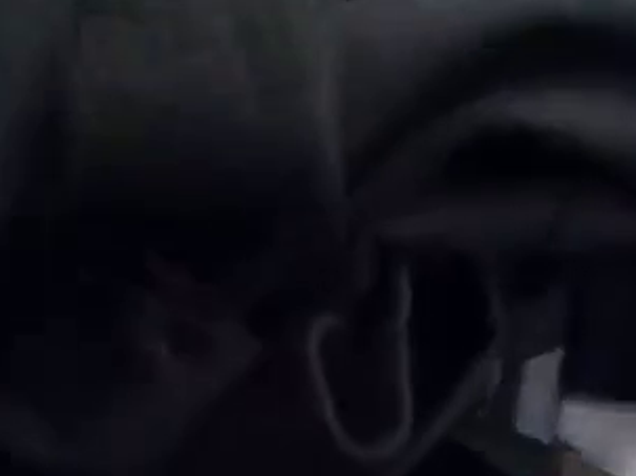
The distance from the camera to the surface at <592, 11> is 0.094 m.
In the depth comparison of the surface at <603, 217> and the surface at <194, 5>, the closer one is the surface at <194, 5>.
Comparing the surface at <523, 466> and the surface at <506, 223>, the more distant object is the surface at <506, 223>.
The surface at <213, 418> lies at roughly 0.075 m from the camera.
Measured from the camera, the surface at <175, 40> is 0.069 m away.
